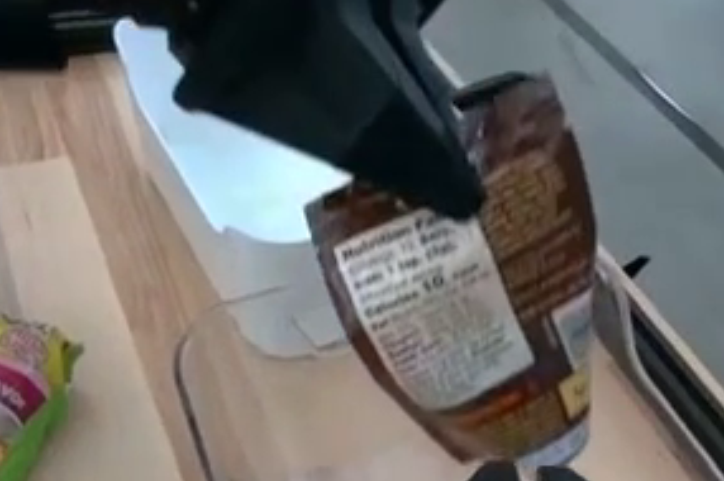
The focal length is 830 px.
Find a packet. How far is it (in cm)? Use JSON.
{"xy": [461, 294], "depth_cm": 21.9}
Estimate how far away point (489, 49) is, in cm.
246.5
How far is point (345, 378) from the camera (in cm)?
40.3
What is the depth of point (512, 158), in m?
0.215
